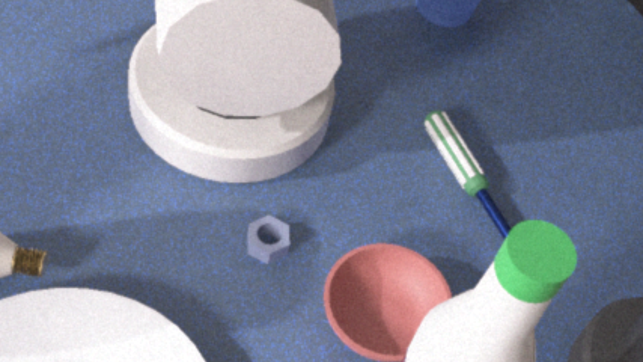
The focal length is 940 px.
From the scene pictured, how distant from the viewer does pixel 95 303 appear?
56.3 centimetres

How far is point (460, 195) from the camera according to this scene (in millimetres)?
675

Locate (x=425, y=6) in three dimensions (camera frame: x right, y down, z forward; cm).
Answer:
(8.5, -14.2, 76.7)

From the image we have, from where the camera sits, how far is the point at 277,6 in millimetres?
534

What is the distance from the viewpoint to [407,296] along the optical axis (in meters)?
0.61

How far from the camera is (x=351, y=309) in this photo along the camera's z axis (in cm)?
60.1

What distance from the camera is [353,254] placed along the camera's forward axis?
0.60 meters

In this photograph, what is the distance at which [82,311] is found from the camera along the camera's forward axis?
561mm

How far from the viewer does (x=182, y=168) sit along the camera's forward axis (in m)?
0.64

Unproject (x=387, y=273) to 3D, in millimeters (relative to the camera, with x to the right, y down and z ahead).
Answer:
(44, 61, 615)

